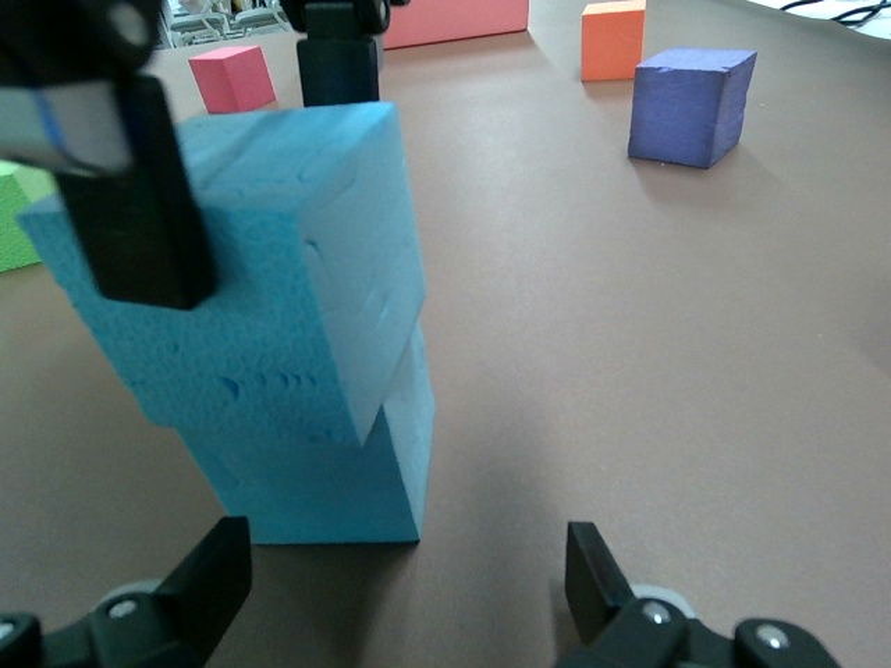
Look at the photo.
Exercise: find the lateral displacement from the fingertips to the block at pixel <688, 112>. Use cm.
17.1 cm to the right, approximately.
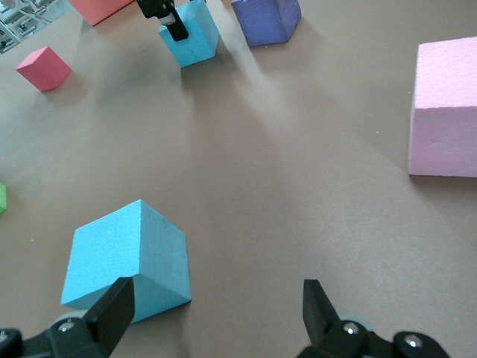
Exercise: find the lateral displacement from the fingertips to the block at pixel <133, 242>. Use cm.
6.0 cm to the left, approximately.
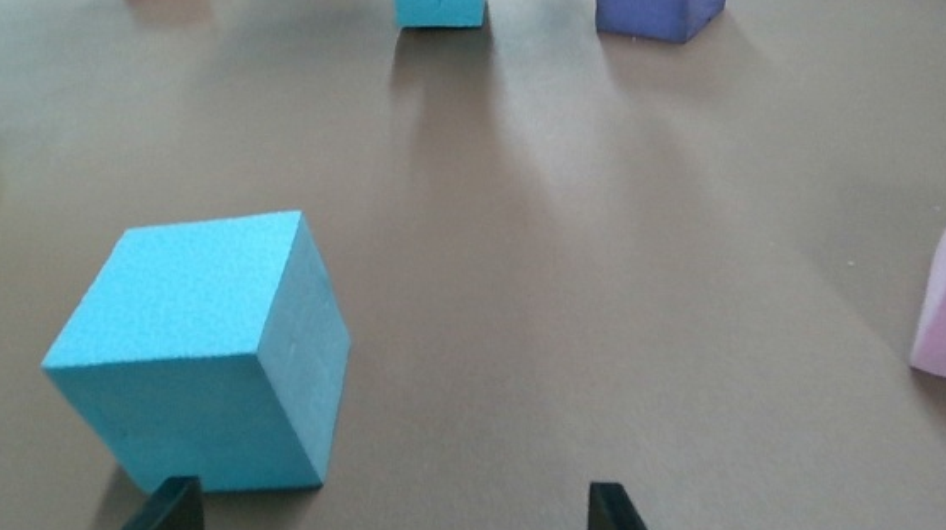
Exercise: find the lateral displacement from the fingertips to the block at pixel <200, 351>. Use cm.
5.1 cm to the left, approximately.
